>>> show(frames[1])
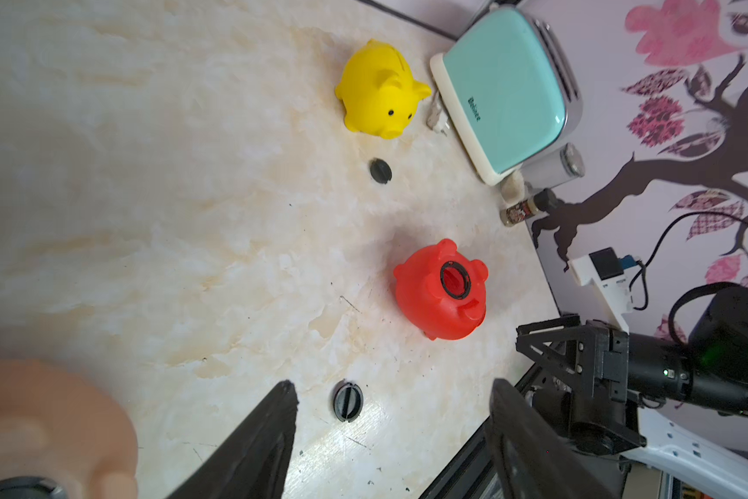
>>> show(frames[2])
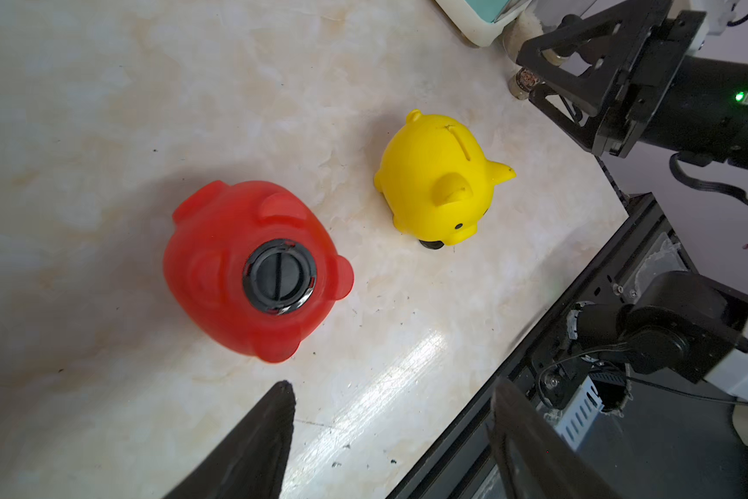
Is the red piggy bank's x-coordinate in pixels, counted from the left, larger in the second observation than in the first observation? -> No.
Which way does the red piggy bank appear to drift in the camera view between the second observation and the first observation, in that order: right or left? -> Right.
